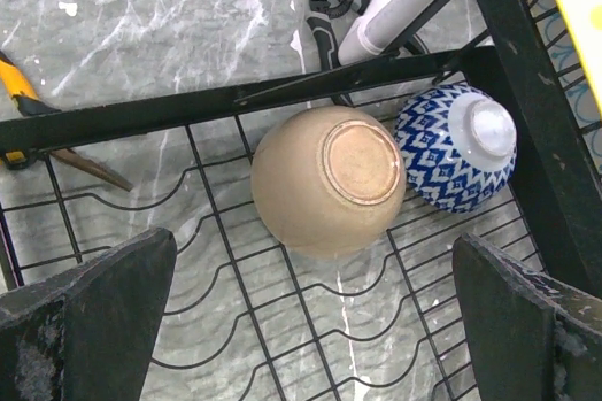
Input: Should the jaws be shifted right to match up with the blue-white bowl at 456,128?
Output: yep
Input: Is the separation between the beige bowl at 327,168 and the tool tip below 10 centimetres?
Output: nope
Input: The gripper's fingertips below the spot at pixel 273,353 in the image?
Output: nope
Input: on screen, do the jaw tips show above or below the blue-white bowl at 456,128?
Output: below
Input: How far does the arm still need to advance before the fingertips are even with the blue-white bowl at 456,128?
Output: ~20.1 centimetres
